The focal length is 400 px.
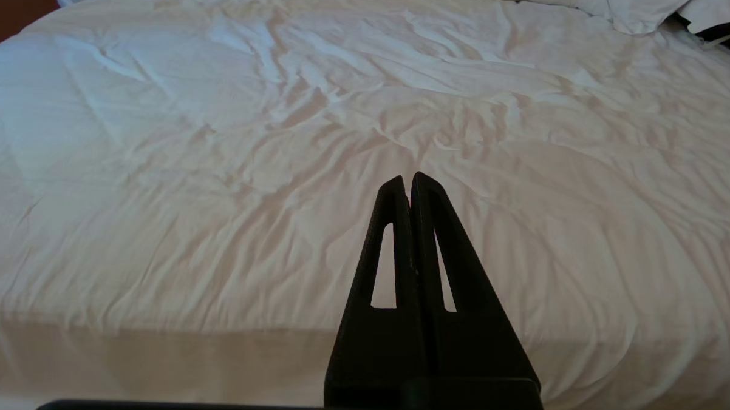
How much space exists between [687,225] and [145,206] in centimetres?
65.7

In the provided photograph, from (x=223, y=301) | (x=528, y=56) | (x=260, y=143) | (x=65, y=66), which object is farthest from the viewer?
(x=528, y=56)

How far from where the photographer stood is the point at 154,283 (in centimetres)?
41.4

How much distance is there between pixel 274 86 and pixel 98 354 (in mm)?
475

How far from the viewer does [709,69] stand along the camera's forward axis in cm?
82.9

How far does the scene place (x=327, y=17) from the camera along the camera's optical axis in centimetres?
96.9

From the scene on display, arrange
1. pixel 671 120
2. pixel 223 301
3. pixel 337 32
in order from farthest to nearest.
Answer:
pixel 337 32
pixel 671 120
pixel 223 301

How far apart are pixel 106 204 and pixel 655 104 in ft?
2.897

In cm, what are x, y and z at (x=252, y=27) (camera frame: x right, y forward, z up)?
(-25.4, 89.4, 40.3)

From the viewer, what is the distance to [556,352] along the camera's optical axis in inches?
15.82

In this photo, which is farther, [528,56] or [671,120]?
[528,56]

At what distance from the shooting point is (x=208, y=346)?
0.413m

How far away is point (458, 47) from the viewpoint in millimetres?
862

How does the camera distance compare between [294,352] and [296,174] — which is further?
[296,174]

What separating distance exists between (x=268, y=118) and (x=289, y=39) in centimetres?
32.6

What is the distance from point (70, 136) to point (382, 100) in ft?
1.537

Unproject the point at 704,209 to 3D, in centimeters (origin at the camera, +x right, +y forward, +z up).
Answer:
(44.1, 49.5, -0.6)

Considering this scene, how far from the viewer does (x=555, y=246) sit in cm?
45.0

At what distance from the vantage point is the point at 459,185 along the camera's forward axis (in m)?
0.516

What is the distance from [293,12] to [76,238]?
0.769 metres

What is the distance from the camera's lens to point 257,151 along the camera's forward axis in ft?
1.805

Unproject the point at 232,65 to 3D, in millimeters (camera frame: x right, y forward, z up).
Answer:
(-250, 747, 264)

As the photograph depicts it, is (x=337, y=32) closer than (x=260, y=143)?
No
